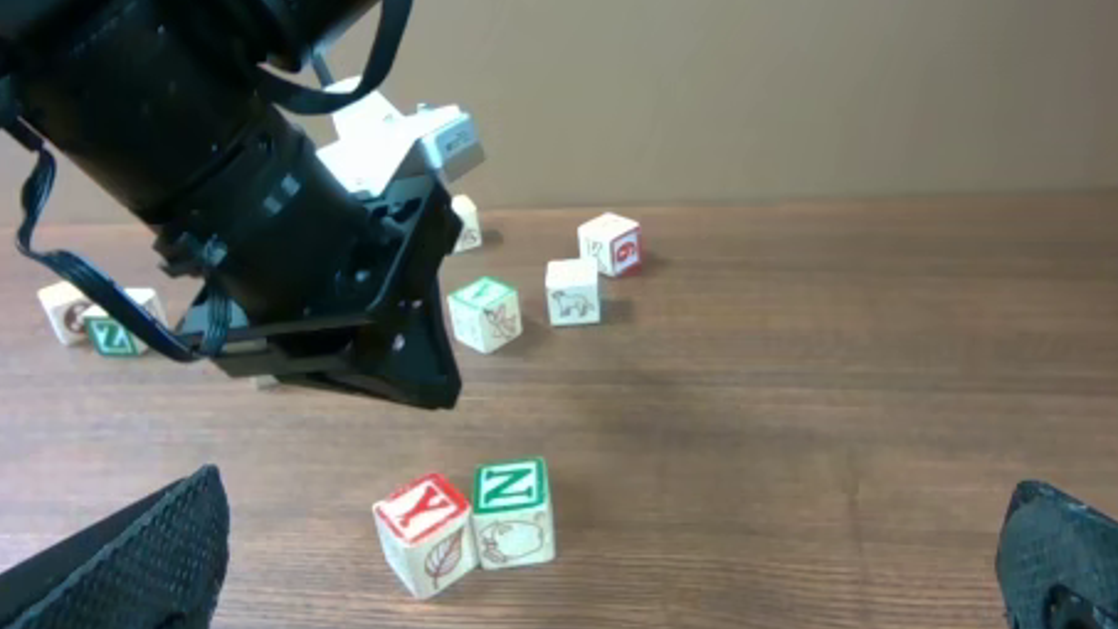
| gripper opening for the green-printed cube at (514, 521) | 1.2 in |
